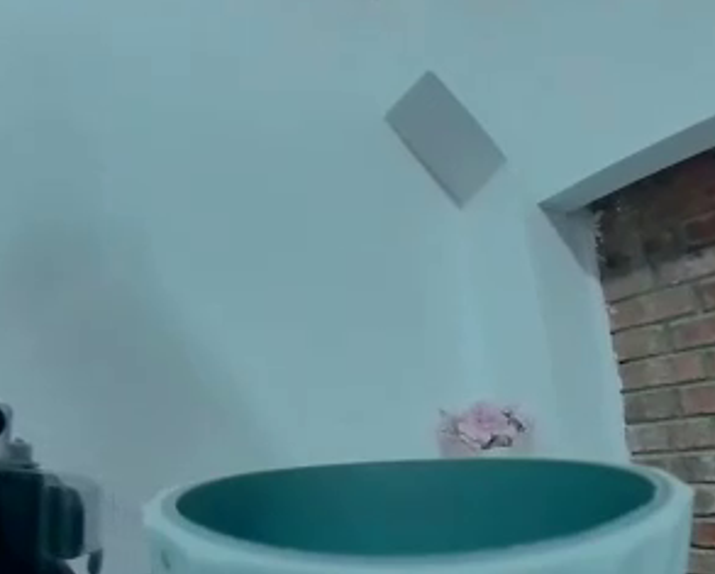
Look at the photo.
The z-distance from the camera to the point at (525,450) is 46.2cm.
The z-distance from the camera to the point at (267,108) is 62.2cm.
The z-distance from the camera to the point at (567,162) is 55.2cm.
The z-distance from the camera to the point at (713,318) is 41.2cm.
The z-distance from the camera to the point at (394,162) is 69.1cm.
